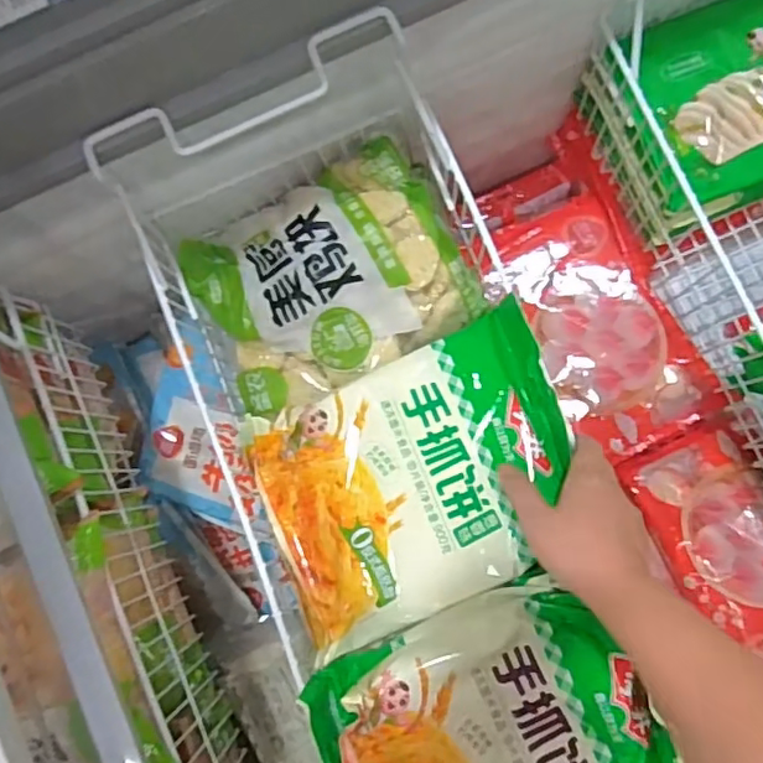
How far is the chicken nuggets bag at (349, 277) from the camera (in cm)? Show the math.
Opposite edges: (210, 318), (438, 204)
True size ≈ 23.2 cm
Apparent size = sqrt((438 - 210)^2 + (318 - 204)^2) = 255 px
Focal length ≈ 690 px
Distance = focal length * true size / apparent size = 690 * 23.2 / 255 = 62.8 cm
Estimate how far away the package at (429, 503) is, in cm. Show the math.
Opposite edges: (278, 542), (563, 415)
True size ≈ 25.9 cm
Apparent size = sqrt((563 - 278)^2 + (542 - 415)^2) = 312 px
Distance = focal length * true size / apparent size = 690 * 25.9 / 312 = 57.3 cm
